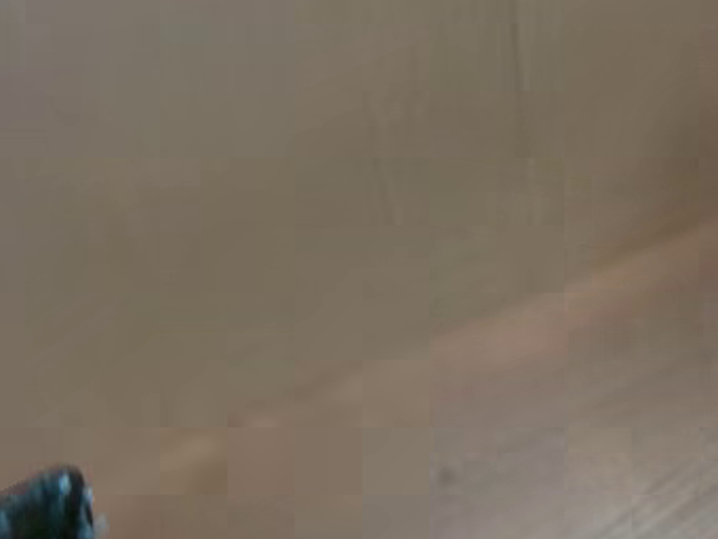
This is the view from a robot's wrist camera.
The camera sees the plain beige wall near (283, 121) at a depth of 22.2 inches.
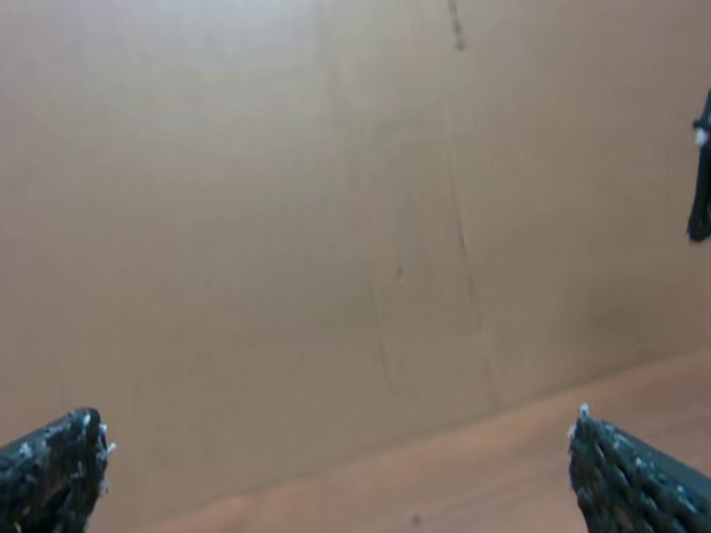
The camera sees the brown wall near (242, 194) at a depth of 24.5 inches.
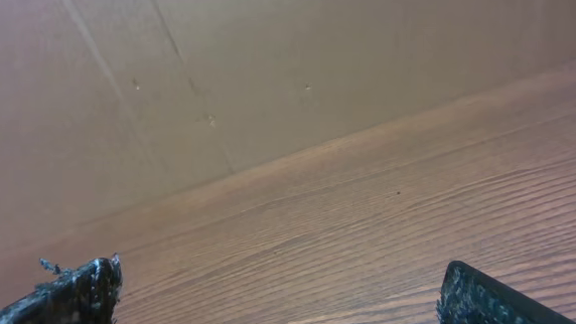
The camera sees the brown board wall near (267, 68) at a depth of 22.8 inches.
